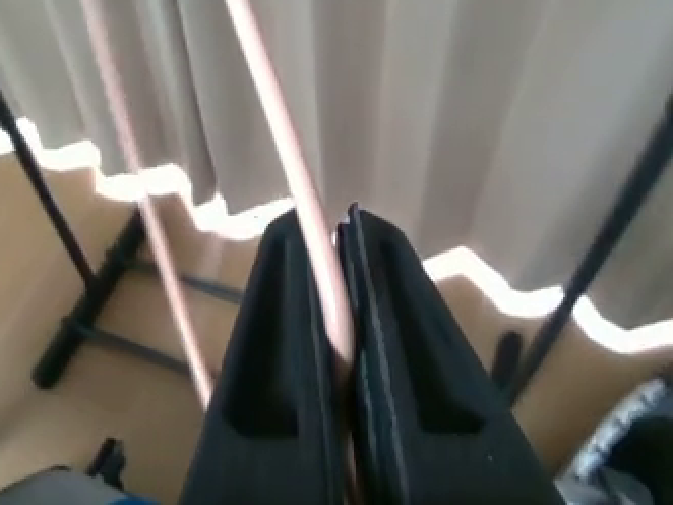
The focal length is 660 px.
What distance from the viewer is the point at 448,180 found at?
3.391 ft

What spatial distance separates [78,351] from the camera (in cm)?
111.7

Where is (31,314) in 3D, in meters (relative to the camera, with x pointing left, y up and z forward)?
(0.550, -0.112, 1.147)

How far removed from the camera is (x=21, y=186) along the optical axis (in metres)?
1.288

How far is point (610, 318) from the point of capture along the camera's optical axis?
1.187 meters

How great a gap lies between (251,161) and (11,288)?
0.513 meters

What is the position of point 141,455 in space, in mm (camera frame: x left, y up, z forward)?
(312, -324, 1028)

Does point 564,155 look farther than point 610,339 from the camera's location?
No

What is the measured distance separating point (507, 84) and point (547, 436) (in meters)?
0.585

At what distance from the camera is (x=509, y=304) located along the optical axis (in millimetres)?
1170

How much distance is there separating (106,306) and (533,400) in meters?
0.757

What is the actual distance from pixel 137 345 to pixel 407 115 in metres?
0.595

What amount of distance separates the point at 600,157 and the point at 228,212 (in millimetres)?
654

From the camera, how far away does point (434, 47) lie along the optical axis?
2.736 feet

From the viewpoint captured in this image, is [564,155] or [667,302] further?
[667,302]

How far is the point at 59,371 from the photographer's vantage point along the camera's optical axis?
43.23 inches

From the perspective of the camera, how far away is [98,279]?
3.816ft

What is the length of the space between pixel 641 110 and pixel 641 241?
0.947 ft

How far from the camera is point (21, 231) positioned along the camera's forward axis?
123.4 cm

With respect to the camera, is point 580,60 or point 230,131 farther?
point 230,131

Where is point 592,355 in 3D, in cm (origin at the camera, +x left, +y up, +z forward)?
(-43.5, -17.6, 115.7)
